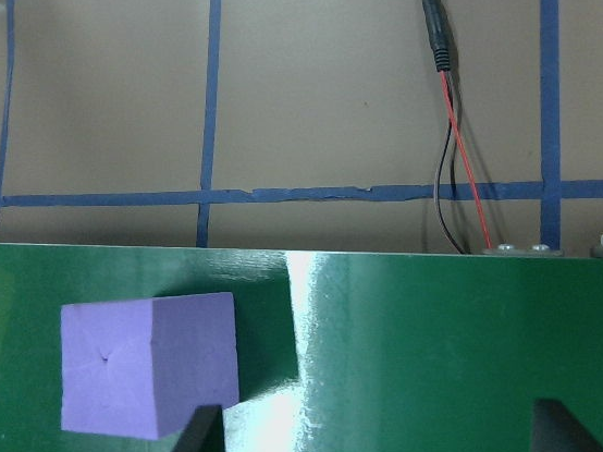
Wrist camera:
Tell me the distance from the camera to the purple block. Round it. Estimated at 23 cm.
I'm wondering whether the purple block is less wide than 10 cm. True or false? True
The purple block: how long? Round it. About 9 cm, I think.
